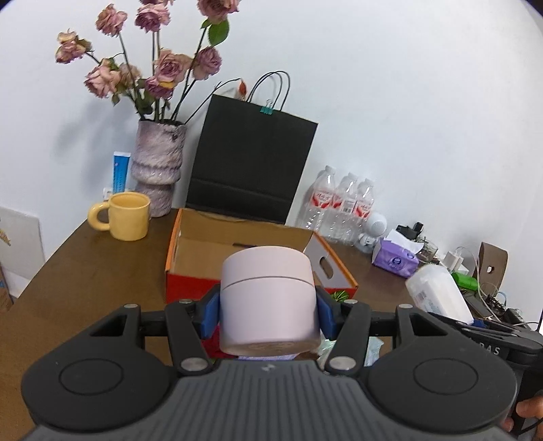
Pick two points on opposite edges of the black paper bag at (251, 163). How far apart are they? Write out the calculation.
True size ~ 24.6 cm
Opposite edges: (197, 149), (300, 176)
Size in pixels = sqrt((300 - 197)**2 + (176 - 149)**2) = 106 px
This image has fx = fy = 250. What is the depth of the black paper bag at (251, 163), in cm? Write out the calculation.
Distance = focal length * true size / size in pixels = 250 * 24.6 / 106 = 58.0 cm
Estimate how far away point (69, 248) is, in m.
0.385
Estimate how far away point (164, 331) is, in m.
0.093
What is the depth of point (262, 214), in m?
0.624
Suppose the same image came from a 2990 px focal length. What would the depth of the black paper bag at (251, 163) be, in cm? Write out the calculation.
Distance = focal length * true size / size in pixels = 2990 * 24.6 / 106 = 693.9 cm
